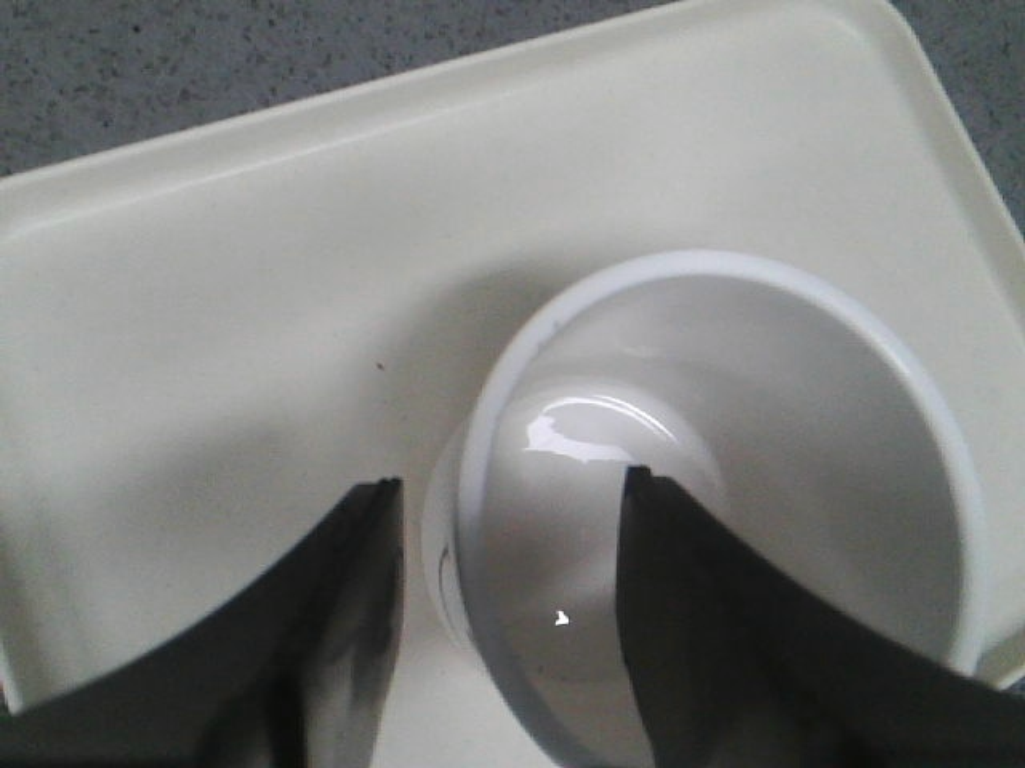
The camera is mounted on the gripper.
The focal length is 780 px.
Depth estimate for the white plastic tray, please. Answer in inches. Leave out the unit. 7.9
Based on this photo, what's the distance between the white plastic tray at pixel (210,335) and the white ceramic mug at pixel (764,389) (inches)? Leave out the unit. 5.4
